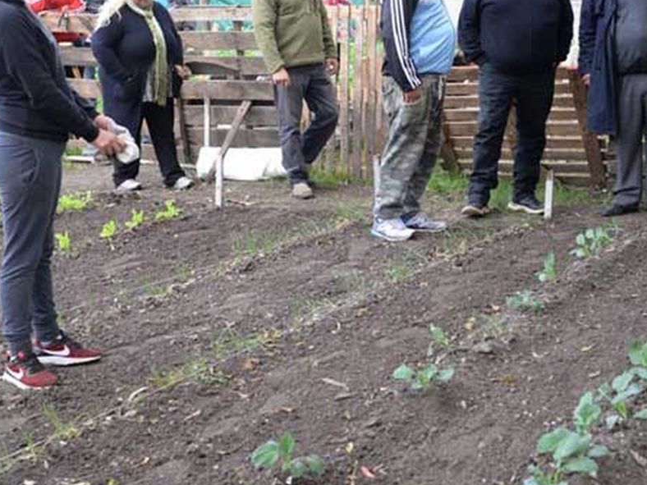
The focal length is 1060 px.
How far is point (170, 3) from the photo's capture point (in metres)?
17.5

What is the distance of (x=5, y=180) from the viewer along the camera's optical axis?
417 centimetres

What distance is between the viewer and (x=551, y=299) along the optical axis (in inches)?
183

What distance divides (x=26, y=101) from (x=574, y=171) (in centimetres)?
447

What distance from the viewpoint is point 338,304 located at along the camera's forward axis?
5004 millimetres

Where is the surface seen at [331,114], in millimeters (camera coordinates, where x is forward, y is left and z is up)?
(7807, -59, 937)

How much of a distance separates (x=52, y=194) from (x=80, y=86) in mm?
5428

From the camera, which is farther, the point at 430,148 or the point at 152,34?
the point at 152,34

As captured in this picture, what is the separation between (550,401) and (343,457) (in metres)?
0.78

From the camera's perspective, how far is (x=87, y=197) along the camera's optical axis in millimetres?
7819

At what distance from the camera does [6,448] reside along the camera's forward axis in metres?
3.75

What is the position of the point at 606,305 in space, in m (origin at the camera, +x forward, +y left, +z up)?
(4.60, -1.24, -0.28)

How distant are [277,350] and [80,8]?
719 cm

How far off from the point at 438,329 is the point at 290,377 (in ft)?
2.07

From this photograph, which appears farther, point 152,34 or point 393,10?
point 152,34

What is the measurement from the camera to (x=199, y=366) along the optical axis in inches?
170

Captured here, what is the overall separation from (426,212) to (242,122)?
237 cm

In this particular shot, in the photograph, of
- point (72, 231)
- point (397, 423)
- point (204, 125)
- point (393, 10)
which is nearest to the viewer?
point (397, 423)

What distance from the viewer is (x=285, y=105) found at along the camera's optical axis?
7693 mm

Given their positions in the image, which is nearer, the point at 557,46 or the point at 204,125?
the point at 557,46

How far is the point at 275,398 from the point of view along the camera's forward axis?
3.90m

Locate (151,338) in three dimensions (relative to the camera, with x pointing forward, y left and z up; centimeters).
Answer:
(481, 75, -42)

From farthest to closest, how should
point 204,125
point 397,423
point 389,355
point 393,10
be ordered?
point 204,125
point 393,10
point 389,355
point 397,423
